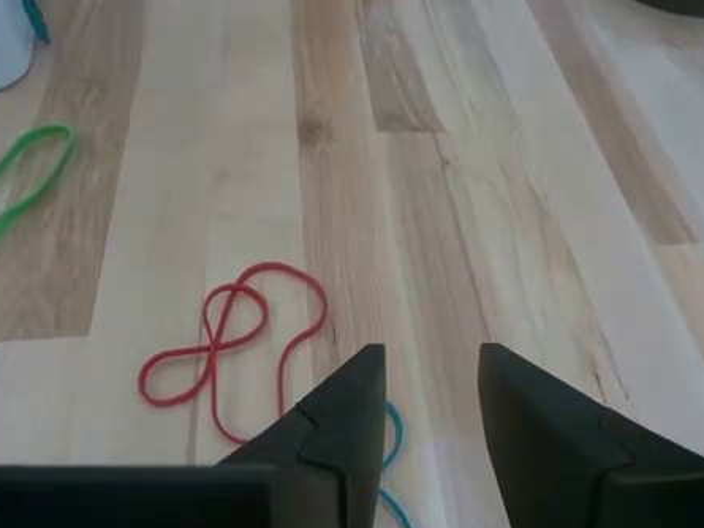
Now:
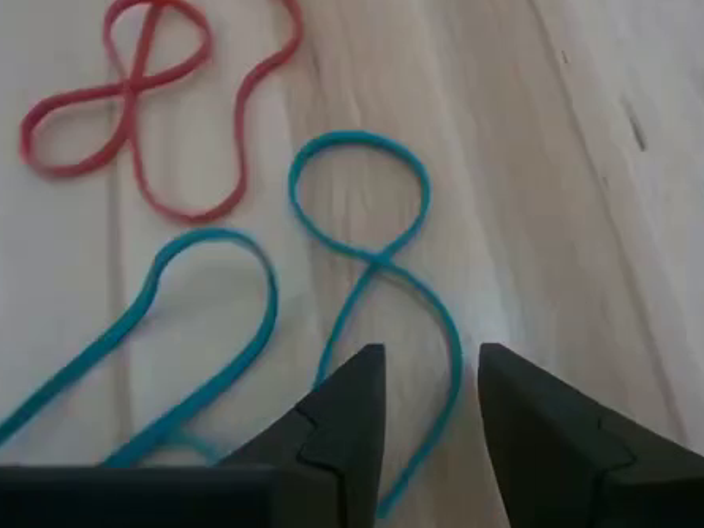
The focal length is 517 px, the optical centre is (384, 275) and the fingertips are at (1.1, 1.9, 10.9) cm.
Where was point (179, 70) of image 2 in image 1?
[245, 337]
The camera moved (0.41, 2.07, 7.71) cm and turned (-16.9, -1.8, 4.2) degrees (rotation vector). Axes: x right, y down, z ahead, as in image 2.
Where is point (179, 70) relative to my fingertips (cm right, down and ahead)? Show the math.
Same point in image 1: (245, 337)
Lens distortion: small
Corrected for the turn = (245, 337) rotated by (16.9, 1.8, -4.2) degrees = (261, 193)
Parallax in y = 193 - 70 = 123 px
Pixels from centre = 193 - 275 = -82 px
Depth = (focal length * move down - pixels from centre * move ahead) / parallax = (517 * 2.07 - (-82) * 7.71) / 123 = (1070.19 - (-632.22)) / 123 = 1702.41 / 123 = 13.8 cm
Right of the camera = (x - centre x) * depth / focal length = (179 - 384) * 13.8 / 517 = -5.5 cm
Down from the camera = (y - centre y) * depth / focal length = (70 - 275) * 13.8 / 517 = -5.5 cm
From the fingertips = (right, down, depth) - fingertips = (-5.5, -5.5, 13.8) - (1.1, 1.9, 10.9) = (-6.6, -7.4, 2.9) cm
Between the fingers? no
